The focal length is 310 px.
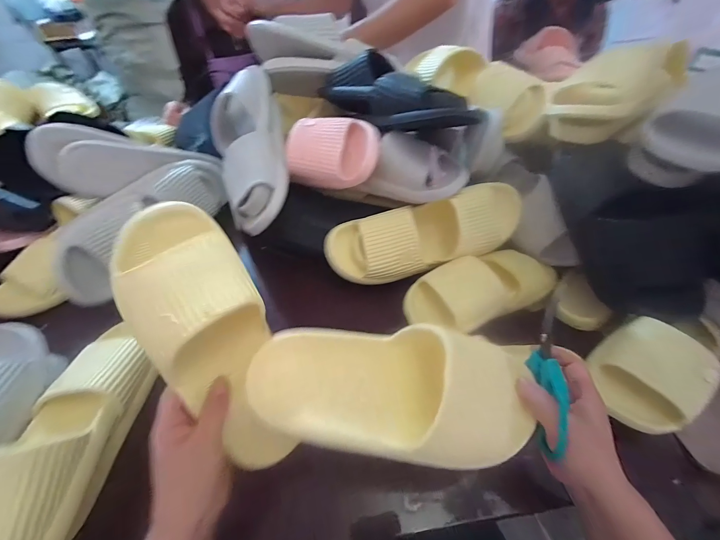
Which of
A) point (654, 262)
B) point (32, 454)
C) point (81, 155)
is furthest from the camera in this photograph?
point (81, 155)

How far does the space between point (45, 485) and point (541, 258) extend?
25.56 inches

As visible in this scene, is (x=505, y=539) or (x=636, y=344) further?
(x=505, y=539)

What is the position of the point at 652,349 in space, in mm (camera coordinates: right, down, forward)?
(326, 88, 343)

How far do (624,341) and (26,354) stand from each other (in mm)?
706

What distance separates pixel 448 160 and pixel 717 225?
1.046ft

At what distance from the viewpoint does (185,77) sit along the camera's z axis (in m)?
0.941

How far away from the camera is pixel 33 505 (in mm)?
260

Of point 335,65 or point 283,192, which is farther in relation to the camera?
point 335,65

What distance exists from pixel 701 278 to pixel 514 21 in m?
1.158

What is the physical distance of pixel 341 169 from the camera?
0.430m

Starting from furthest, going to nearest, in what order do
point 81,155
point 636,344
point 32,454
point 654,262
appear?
point 81,155, point 654,262, point 636,344, point 32,454

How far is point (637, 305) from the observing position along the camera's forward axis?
1.343 ft

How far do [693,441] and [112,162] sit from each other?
111.2cm

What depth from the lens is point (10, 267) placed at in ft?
1.573

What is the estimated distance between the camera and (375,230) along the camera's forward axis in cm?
46.8

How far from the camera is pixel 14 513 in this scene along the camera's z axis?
0.249 m

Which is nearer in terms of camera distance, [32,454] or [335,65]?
[32,454]

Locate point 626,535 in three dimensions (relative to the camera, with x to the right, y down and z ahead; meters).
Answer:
(0.222, 0.221, 0.257)

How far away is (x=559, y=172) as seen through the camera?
17.91 inches

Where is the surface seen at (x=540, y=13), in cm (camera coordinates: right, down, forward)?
(60.2, -85.3, 102.6)

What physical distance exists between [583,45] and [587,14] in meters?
0.129

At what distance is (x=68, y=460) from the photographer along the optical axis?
292 mm
